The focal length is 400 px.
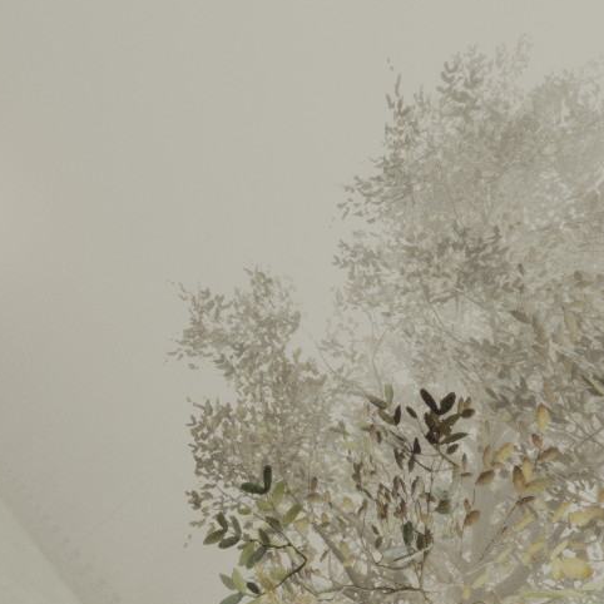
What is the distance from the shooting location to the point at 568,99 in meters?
8.04

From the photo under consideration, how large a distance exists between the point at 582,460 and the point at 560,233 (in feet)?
10.1

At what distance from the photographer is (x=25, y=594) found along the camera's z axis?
18.1 m

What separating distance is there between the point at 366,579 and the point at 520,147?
7.01m

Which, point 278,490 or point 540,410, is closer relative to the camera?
point 540,410

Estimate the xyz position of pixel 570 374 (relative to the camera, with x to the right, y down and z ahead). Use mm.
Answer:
(2632, 711, 3733)

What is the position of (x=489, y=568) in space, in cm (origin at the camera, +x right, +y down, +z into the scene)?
(518, 734, 1037)

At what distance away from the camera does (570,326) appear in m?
3.62

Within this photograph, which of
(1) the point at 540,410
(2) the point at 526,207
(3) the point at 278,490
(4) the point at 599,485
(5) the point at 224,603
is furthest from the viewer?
(2) the point at 526,207

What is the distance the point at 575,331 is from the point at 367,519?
7.13 metres

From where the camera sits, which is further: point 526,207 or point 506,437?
point 526,207

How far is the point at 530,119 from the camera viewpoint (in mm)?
6144

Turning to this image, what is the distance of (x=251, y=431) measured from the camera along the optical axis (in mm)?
6204

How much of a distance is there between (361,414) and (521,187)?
299 inches

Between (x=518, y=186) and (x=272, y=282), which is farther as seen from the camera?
(x=518, y=186)

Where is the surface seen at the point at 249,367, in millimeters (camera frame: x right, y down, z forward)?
(-922, 1230, 7353)

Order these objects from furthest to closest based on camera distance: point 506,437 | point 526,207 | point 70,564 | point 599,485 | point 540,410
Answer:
point 70,564, point 526,207, point 506,437, point 599,485, point 540,410

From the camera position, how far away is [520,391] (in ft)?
14.3
